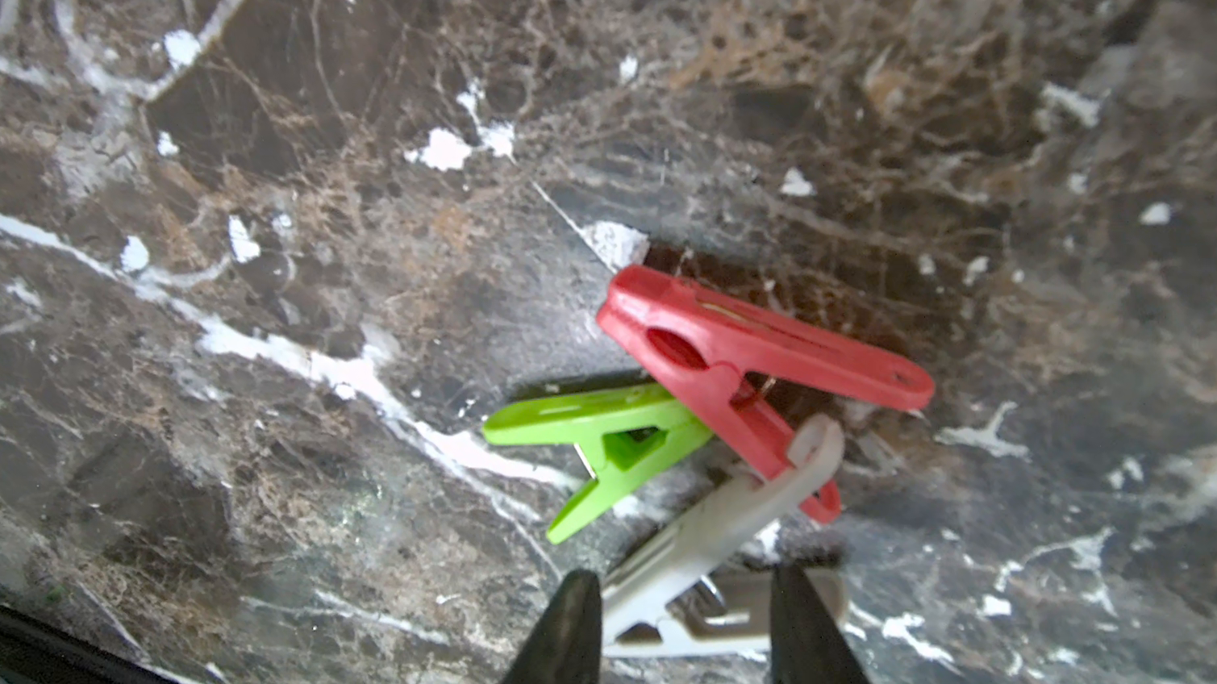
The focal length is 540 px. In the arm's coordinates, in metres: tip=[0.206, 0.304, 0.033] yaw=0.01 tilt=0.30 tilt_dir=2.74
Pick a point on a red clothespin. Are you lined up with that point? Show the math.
Red clothespin: pixel (693, 335)
Where the gripper would land: (701, 549)
Gap right in the picture ≈ -0.002 m
Gap up in the picture ≈ 0.043 m
Picture right, in the arm's axes = (cos(yaw), sin(yaw)) = (cos(0.01), sin(0.01)) = (1.000, 0.010)
Picture up, in the arm's axes = (-sin(yaw), cos(yaw)) = (-0.010, 1.000)
Move = gap right × picture right + gap up × picture up = -0.002 × (1.000, 0.010) + 0.043 × (-0.010, 1.000) = (-0.002, 0.043) m
New position = tip + move = (0.206, 0.304) + (-0.002, 0.043) = (0.204, 0.347) m
Distance to move = √((-0.002)² + 0.043²) = 0.043 m
Lined up (within 0.02 m)? 0.043 ≥ 0.02, so no
